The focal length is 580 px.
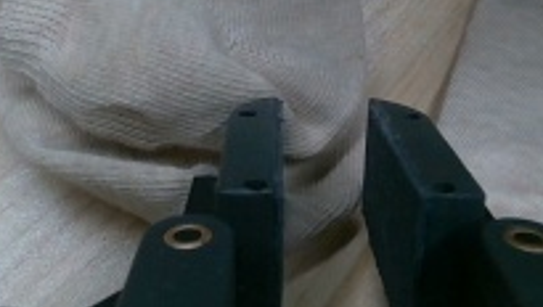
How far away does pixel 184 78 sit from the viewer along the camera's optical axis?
0.088 m

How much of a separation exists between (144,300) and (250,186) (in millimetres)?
21

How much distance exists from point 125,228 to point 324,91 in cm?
4.3

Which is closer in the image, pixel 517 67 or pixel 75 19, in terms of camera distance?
pixel 75 19

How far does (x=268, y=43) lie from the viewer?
0.107 m

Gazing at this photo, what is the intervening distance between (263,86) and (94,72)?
28 mm

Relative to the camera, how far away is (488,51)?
0.121 m

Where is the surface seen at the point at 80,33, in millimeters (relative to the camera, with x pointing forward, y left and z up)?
(87, 29, 19)

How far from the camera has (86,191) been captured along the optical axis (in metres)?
0.103

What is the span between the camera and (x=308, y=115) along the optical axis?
10.3cm

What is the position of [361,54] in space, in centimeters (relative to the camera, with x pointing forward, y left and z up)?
(11.4, -1.8, 2.0)

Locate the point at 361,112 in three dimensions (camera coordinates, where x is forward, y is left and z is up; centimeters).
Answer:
(10.8, -1.7, 0.8)

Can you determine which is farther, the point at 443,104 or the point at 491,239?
the point at 443,104

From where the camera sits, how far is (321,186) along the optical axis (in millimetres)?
100

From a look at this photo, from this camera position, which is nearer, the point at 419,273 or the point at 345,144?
the point at 419,273

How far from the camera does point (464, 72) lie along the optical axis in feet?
0.384

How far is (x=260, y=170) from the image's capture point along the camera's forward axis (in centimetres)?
7.6

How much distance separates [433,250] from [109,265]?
0.060 m

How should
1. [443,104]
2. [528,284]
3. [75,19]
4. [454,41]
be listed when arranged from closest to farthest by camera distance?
[528,284] < [75,19] < [443,104] < [454,41]

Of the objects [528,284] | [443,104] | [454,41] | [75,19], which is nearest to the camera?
[528,284]

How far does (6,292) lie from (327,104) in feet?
0.218

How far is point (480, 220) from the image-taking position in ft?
0.238

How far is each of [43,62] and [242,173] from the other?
3.7 cm
